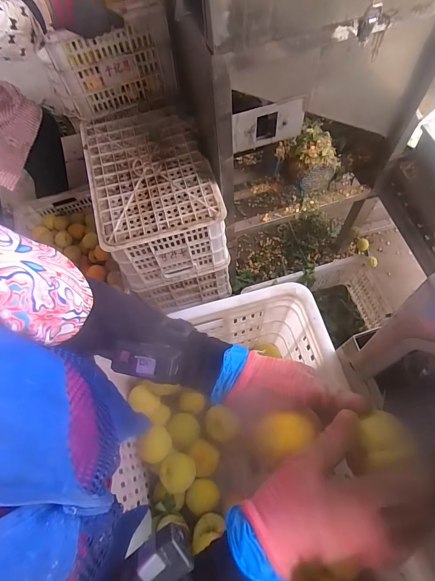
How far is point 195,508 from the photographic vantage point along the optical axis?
560mm

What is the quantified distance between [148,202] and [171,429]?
59.4 centimetres

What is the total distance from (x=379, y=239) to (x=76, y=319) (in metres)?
1.557

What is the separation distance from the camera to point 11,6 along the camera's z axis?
2.175 ft

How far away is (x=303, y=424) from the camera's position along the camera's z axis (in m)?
0.302

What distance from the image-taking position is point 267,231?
5.319 feet

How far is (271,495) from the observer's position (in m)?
0.279

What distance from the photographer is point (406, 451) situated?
10.50 inches

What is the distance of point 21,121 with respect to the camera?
42.48 inches

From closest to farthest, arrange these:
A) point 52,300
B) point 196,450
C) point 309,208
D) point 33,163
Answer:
point 52,300 < point 196,450 < point 309,208 < point 33,163

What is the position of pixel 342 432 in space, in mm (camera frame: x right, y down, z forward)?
(109, 124, 291)

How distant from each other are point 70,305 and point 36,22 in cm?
72.1

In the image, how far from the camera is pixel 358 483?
0.874 ft

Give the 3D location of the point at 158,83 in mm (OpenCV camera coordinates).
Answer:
(-168, -594, 956)

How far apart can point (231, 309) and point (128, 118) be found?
834mm

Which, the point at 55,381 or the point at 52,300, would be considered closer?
the point at 55,381

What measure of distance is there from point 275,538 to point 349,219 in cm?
138.6

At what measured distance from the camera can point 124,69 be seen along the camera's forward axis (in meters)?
0.919

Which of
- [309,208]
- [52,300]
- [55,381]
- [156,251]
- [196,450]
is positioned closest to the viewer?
[55,381]

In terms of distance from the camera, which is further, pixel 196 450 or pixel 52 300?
pixel 196 450

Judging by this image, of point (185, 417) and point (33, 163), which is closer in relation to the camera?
point (185, 417)

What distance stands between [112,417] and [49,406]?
3.71 inches

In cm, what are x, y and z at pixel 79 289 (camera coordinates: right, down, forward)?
(-14.1, -0.1, 34.0)
